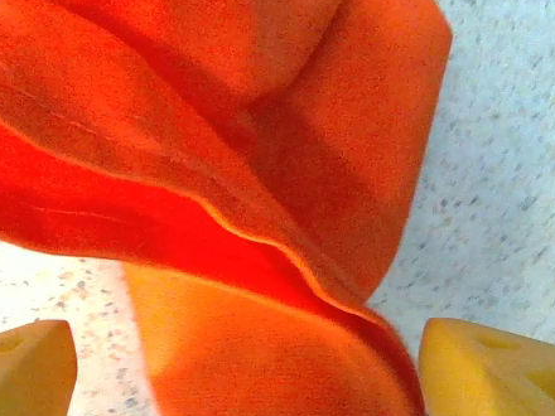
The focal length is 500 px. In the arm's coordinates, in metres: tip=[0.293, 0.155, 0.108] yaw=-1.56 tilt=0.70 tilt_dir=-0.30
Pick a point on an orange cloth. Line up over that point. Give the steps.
Orange cloth: pixel (246, 125)
Where the gripper would land: (189, 311)
Gap right in the picture ≈ 0.017 m
Gap up in the picture ≈ 0.061 m
Picture right, in the arm's axes = (cos(yaw), sin(yaw)) = (cos(-1.56), sin(-1.56)) = (0.011, -1.000)
Picture up, in the arm's axes = (-sin(yaw), cos(yaw)) = (1.000, 0.011)
Move = gap right * picture right + gap up * picture up = 0.017 * (0.011, -1.000) + 0.061 * (1.000, 0.011) = (0.061, -0.016) m
Target = tip + move = (0.293, 0.155) + (0.061, -0.016) = (0.354, 0.139) m
Length of the move = sqrt(0.061^2 + (-0.016)^2) = 0.063 m
Lined up before the move (within 0.02 m)? 0.063 >= 0.02, so no
